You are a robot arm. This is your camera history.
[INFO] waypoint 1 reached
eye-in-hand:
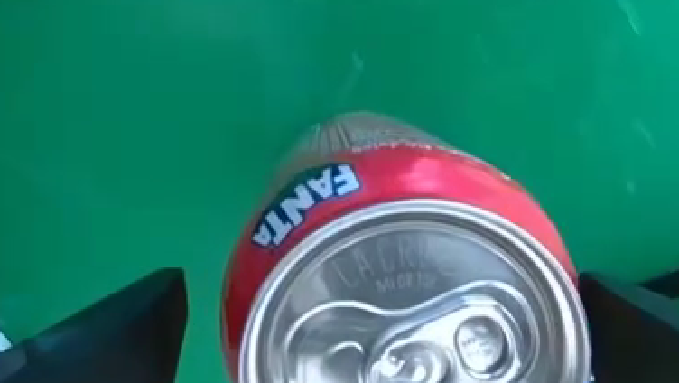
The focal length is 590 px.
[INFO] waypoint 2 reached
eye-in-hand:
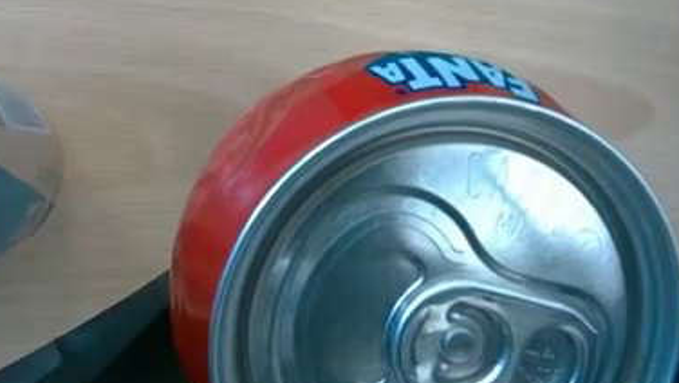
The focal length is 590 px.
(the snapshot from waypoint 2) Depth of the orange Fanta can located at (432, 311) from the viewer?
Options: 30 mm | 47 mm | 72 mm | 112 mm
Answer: 72 mm
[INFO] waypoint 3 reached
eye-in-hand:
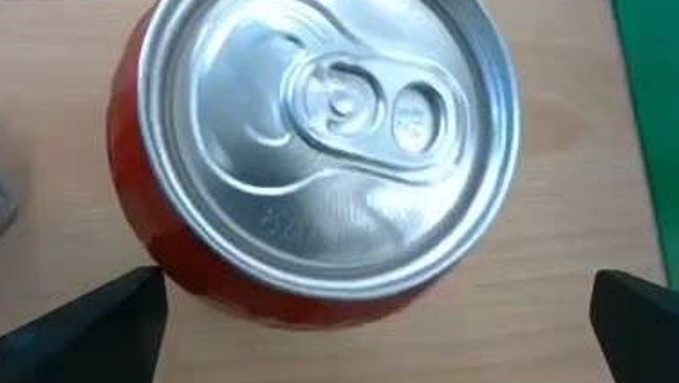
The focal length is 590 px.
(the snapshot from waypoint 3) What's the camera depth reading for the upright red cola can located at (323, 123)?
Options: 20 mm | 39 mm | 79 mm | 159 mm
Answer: 79 mm
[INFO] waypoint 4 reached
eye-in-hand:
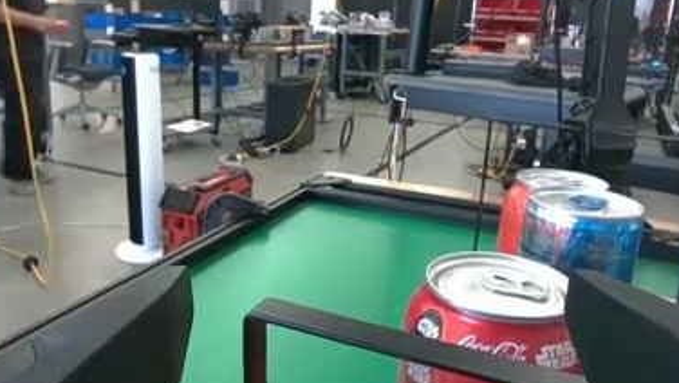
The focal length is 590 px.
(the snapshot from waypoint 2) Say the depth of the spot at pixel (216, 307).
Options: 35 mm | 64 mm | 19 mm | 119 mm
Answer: 64 mm
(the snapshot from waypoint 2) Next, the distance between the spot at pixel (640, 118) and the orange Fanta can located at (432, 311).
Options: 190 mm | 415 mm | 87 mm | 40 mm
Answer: 190 mm
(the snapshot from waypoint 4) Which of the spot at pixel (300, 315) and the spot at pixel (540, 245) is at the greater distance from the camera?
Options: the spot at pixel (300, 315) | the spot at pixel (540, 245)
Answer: the spot at pixel (540, 245)
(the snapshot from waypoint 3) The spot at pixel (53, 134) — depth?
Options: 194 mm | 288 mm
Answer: 194 mm
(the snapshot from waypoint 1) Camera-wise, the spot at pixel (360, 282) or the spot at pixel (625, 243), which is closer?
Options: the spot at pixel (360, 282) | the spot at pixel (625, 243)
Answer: the spot at pixel (360, 282)
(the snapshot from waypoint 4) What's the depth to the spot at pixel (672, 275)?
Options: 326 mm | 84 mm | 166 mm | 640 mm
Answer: 640 mm
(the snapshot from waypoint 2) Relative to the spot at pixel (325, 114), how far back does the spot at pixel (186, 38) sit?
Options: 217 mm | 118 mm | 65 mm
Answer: 118 mm
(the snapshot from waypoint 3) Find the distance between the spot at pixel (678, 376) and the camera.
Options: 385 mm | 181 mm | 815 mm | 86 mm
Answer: 86 mm
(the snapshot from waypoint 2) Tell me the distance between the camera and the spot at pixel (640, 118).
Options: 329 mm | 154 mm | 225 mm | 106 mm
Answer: 225 mm
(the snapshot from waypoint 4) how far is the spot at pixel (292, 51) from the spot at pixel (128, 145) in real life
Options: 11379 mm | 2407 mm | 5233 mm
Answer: 2407 mm
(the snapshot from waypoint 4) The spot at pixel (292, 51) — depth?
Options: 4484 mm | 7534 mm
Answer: 4484 mm
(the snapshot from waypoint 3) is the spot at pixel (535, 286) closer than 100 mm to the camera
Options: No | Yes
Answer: No
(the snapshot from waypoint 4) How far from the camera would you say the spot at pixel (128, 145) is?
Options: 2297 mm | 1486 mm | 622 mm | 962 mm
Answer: 2297 mm
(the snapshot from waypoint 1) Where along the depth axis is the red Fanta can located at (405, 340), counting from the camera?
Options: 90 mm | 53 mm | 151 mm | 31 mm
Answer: 90 mm
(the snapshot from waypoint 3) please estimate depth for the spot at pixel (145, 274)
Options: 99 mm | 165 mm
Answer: 99 mm
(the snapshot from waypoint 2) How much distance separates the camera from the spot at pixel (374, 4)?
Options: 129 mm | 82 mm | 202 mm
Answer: 202 mm
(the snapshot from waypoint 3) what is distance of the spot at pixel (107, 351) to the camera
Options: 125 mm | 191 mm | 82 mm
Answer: 82 mm
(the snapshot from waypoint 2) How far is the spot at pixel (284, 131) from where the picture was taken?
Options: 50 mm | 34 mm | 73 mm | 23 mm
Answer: 73 mm
